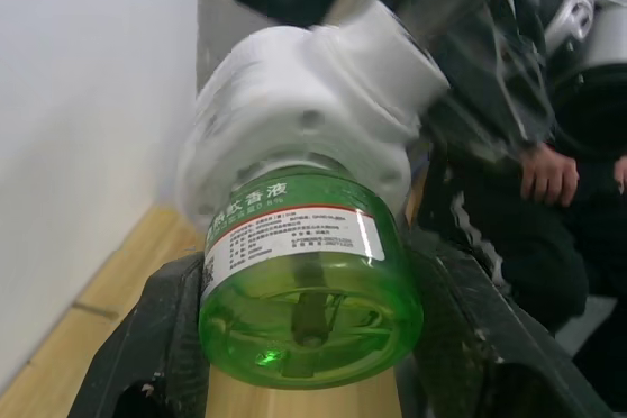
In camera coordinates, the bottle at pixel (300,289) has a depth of 7.1 cm.
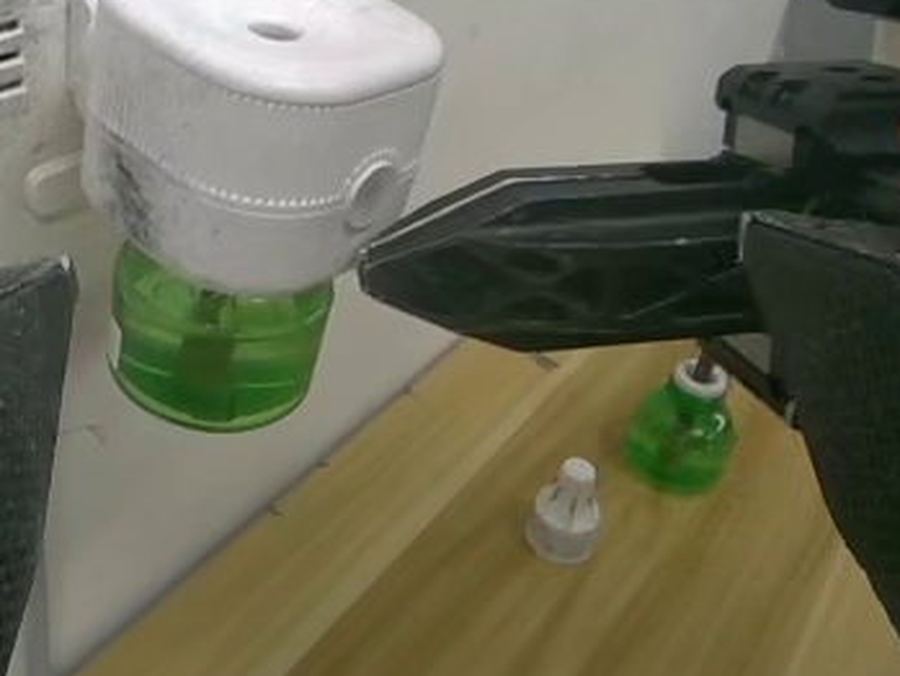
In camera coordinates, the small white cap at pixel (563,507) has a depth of 40.9 cm.
